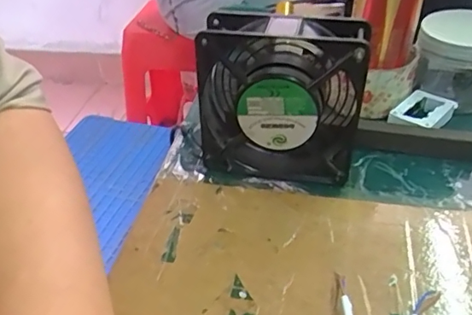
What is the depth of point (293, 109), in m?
0.358
